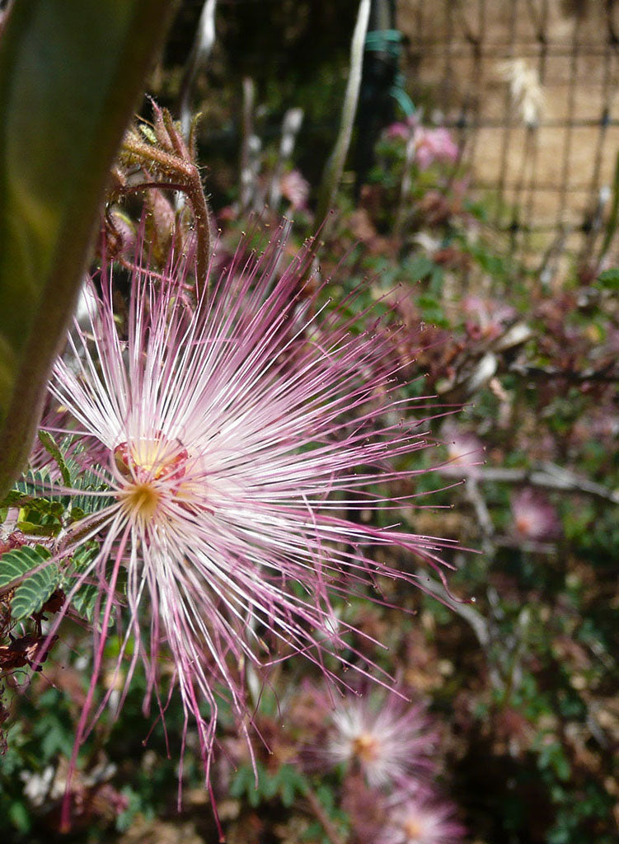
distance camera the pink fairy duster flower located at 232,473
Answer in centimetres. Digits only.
10.4
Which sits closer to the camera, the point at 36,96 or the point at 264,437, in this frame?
point at 36,96
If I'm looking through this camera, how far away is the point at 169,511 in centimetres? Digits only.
9.9
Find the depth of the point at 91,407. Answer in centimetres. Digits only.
10.1
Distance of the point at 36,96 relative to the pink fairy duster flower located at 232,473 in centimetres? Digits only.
4.5
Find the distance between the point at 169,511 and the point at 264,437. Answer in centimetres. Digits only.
1.2
